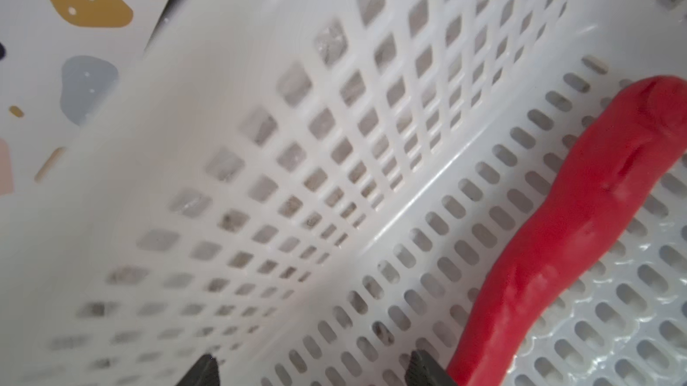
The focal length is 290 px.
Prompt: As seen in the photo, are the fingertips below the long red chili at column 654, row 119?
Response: Yes.

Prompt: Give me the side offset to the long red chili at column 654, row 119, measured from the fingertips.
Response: Roughly 12.3 cm to the right.

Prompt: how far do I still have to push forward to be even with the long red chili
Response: 4.4 cm forward.

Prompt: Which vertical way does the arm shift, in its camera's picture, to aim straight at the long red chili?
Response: Up, toward the long red chili.

